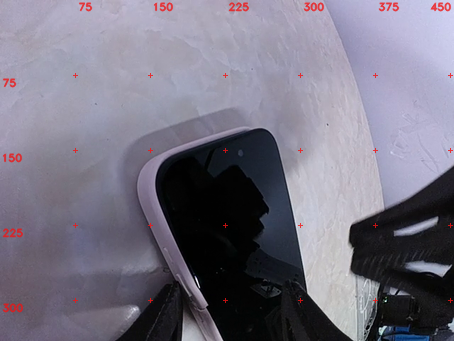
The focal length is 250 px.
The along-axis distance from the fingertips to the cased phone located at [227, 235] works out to 2.9 cm.
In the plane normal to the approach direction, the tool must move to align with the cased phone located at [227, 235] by 0.1 cm to the left and 0.8 cm up.
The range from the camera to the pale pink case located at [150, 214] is 8.9 cm.
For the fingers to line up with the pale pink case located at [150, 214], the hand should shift 3.0 cm to the left.
